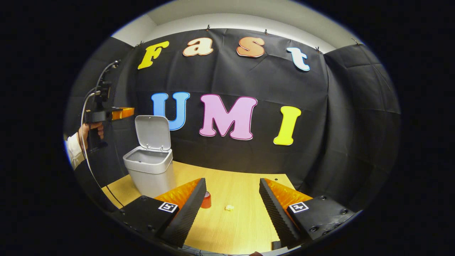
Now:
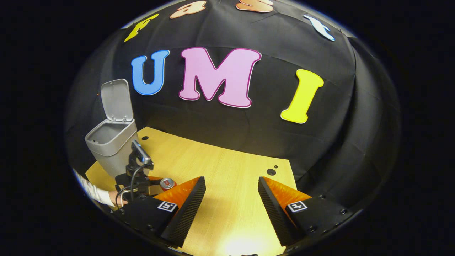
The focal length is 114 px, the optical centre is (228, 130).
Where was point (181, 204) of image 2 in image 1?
on the gripper
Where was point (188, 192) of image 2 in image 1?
on the gripper
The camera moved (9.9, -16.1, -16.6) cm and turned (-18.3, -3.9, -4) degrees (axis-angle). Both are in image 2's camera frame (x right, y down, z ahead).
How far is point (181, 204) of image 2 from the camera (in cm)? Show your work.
Match in image 1: it moves with the camera, so can't triangulate
Depth ~ 7.5 cm
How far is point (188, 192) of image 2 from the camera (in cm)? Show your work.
Match in image 1: it moves with the camera, so can't triangulate
Depth ~ 10.0 cm
